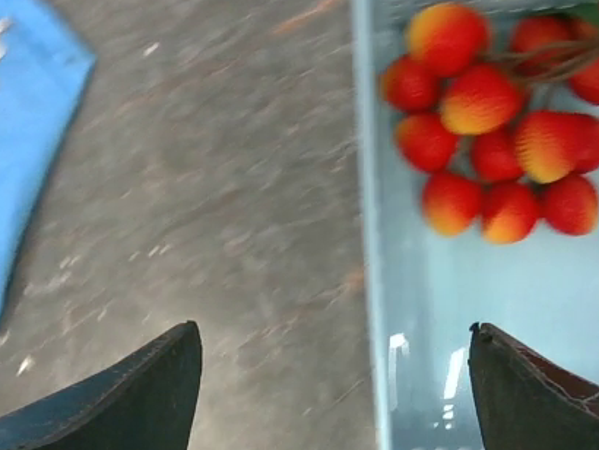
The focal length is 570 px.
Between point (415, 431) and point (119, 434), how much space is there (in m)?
0.300

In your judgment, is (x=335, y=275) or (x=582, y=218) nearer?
(x=582, y=218)

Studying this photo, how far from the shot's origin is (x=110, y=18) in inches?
15.44

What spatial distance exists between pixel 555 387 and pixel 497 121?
23.3 cm

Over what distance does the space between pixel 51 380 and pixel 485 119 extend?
1.061 ft

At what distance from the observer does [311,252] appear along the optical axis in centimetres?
37.4

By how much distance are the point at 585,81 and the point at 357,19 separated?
13.1 cm

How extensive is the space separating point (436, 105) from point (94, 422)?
29.2cm

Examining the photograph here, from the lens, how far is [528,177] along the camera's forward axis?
0.341 metres

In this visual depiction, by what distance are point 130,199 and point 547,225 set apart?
0.267m

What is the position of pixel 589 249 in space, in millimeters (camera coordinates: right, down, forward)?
(187, 15, 354)

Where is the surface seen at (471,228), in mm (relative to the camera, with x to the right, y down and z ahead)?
(111, 2, 362)

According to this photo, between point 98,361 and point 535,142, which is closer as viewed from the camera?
point 535,142

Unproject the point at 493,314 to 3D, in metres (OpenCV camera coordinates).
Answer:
(0.126, 0.058, 0.359)

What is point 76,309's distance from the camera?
0.388m

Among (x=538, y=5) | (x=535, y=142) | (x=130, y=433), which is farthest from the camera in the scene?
(x=538, y=5)

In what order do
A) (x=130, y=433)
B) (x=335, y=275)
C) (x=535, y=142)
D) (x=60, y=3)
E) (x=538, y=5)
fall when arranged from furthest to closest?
(x=60, y=3), (x=335, y=275), (x=538, y=5), (x=535, y=142), (x=130, y=433)

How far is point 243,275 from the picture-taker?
37.8cm

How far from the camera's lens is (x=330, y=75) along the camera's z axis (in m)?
0.377

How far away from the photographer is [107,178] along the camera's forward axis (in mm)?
389

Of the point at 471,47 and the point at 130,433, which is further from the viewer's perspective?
the point at 471,47

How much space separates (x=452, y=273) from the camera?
1.188ft

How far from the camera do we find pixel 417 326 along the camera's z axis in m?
0.363
